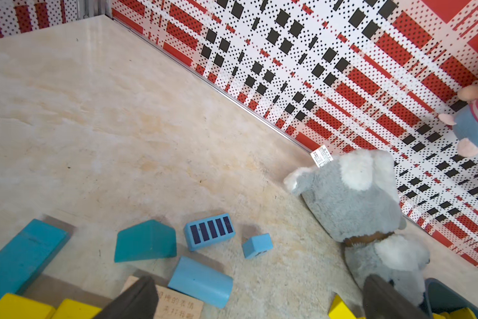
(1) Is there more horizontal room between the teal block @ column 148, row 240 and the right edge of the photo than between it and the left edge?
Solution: yes
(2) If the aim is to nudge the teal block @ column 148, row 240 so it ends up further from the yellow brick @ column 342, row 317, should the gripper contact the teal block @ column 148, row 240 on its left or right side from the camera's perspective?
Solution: right
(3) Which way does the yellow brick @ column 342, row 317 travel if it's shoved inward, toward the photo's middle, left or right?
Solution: left
